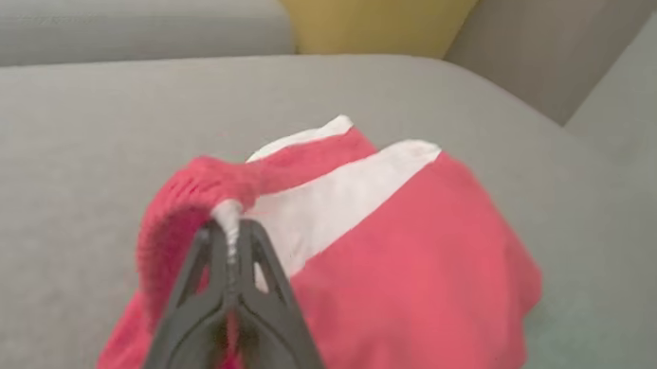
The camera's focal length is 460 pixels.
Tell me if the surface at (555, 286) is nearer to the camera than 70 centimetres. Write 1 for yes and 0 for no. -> 1
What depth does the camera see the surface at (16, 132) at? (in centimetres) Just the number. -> 26.3
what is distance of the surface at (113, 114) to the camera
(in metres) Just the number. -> 0.313
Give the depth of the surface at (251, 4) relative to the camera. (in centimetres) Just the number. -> 71.0
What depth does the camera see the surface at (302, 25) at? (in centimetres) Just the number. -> 81.6
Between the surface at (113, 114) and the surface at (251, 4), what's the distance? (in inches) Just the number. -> 18.1
